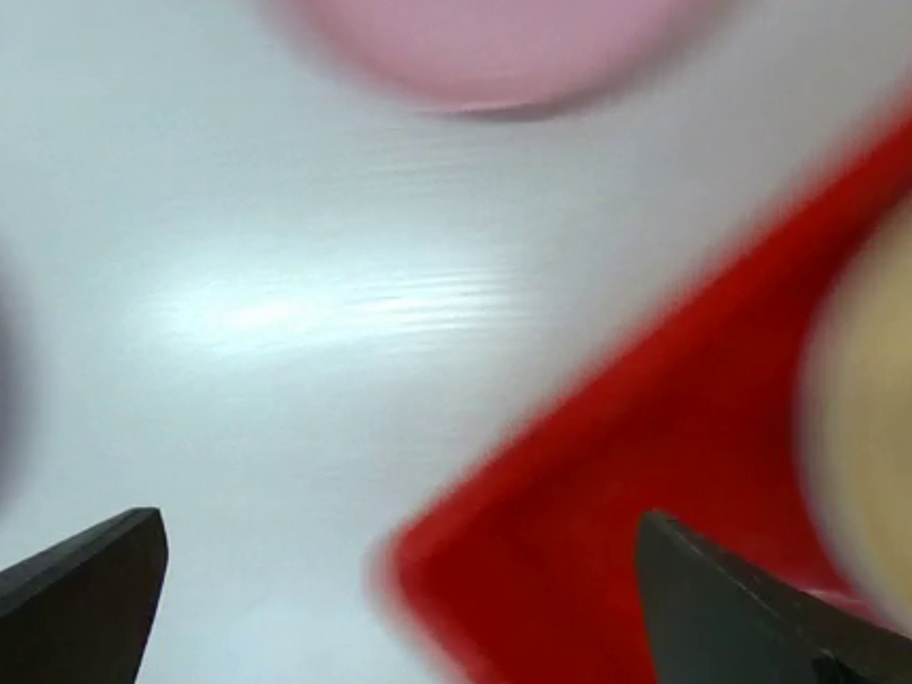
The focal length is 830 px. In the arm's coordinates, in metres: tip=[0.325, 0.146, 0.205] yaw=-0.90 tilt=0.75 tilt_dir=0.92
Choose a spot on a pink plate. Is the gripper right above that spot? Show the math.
Pink plate: at (466, 19)
Spot straight below the gripper: (525, 402)
Offset right in the picture ≈ -0.024 m
Offset up in the picture ≈ 0.150 m
Picture right, in the arm's axes = (cos(yaw), sin(yaw)) = (cos(-0.90), sin(-0.90)) = (0.622, -0.783)
Picture up, in the arm's axes = (-sin(yaw), cos(yaw)) = (0.783, 0.622)
Move = offset right × picture right + offset up × picture up = -0.024 × (0.622, -0.783) + 0.150 × (0.783, 0.622) = (0.103, 0.112) m
Target = tip + move = (0.325, 0.146) + (0.103, 0.112) = (0.428, 0.258) m
Length of the move = √(0.103² + 0.112²) = 0.152 m
Lined up (within 0.02 m)? 0.152 ≥ 0.02, so no
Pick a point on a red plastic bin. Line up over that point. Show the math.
Red plastic bin: at (514, 569)
Spot straight below the gripper: (525, 402)
Offset right in the picture ≈ -0.002 m
Offset up in the picture ≈ -0.070 m
Picture right, in the arm's axes = (cos(yaw), sin(yaw)) = (cos(-0.90), sin(-0.90)) = (0.622, -0.783)
Picture up, in the arm's axes = (-sin(yaw), cos(yaw)) = (0.783, 0.622)
Move = offset right × picture right + offset up × picture up = -0.002 × (0.622, -0.783) + (-0.070) × (0.783, 0.622) = (-0.056, -0.042) m
Target = tip + move = (0.325, 0.146) + (-0.056, -0.042) = (0.269, 0.104) m
Length of the move = √((-0.056)² + (-0.042)²) = 0.070 m
Lined up to begin with (within 0.02 m)? 0.070 ≥ 0.02, so no
